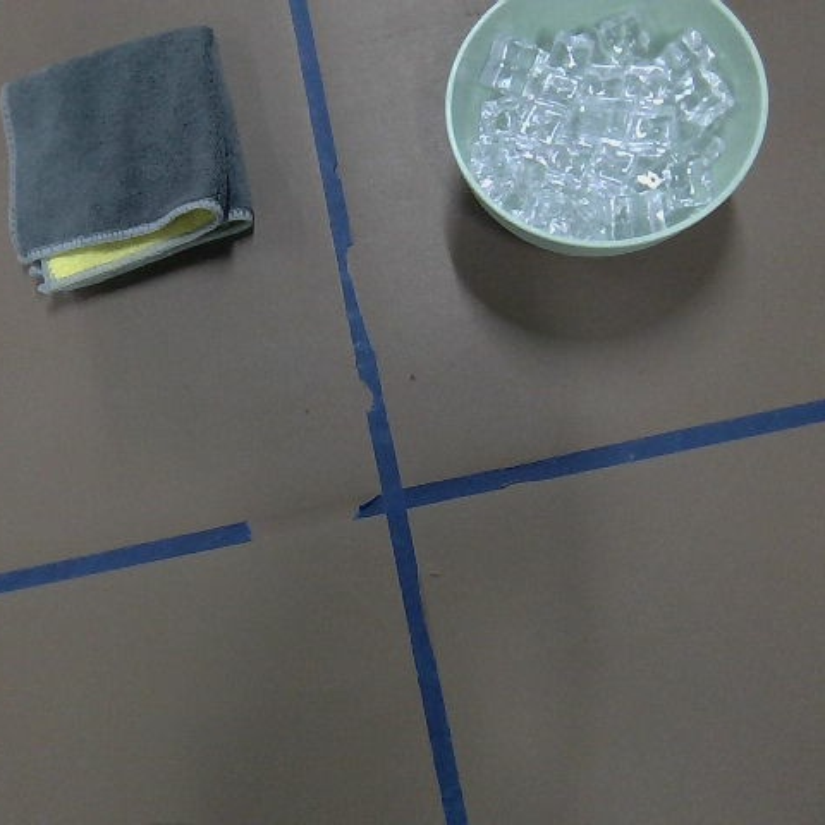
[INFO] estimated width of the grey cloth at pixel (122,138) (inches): 4.9
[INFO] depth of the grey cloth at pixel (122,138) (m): 0.419
